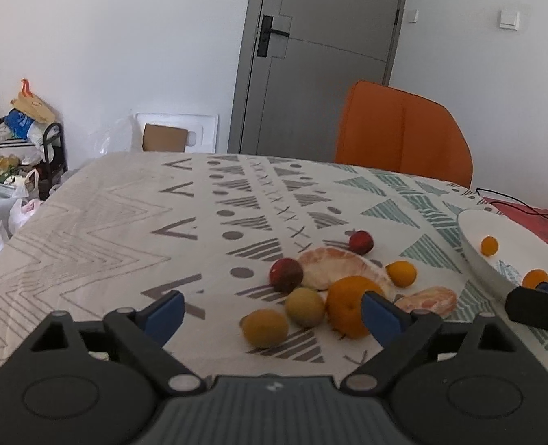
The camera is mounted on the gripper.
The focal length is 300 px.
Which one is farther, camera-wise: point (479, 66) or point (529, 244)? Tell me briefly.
Point (479, 66).
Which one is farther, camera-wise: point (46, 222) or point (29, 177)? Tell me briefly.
Point (29, 177).
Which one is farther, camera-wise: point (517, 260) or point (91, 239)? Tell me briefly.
Point (517, 260).
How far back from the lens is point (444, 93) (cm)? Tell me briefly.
Roughly 114.5 centimetres from the viewpoint.
